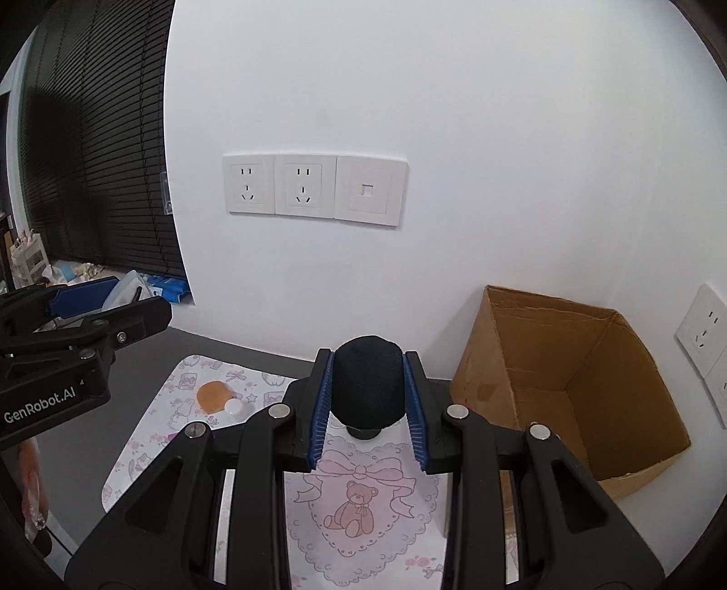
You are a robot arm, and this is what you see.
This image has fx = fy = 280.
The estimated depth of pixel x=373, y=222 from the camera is 35 cm.
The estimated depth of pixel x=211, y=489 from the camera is 5 cm.
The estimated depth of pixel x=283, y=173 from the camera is 33 cm.
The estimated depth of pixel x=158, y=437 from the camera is 32 cm.
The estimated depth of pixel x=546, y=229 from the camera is 32 cm.
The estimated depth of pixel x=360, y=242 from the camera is 38 cm.
